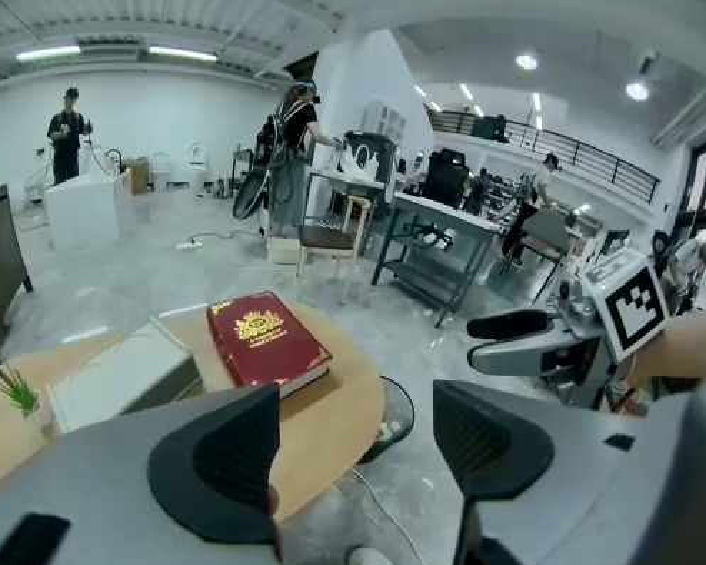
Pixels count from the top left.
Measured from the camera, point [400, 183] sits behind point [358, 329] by 2.54 m.
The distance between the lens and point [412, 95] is 3.51 m.
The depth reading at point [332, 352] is 0.49 m.
